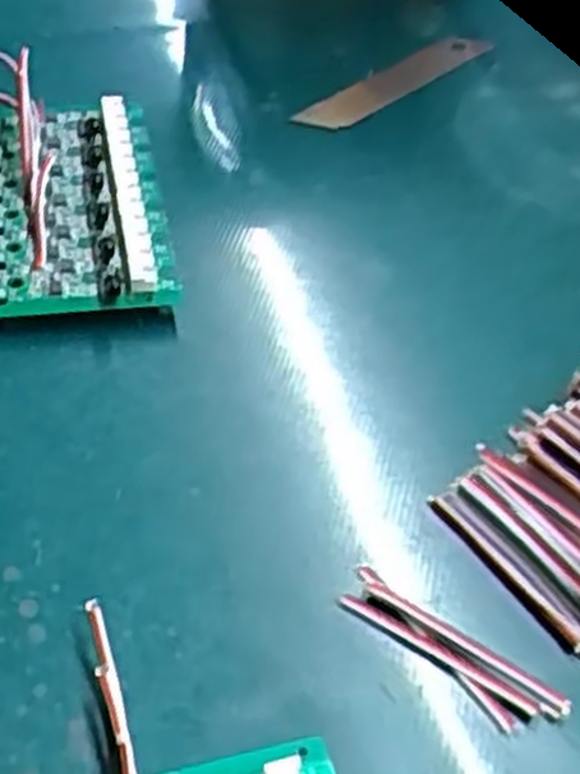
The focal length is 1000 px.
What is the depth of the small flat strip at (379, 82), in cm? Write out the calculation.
Edges: (309, 126), (480, 40)
True span ~ 7.1 cm
Apparent span = sqrt((480 - 309)**2 + (126 - 40)**2) = 191 px
Depth = focal length * true span / apparent span = 1000 * 7.1 / 191 = 37.2 cm
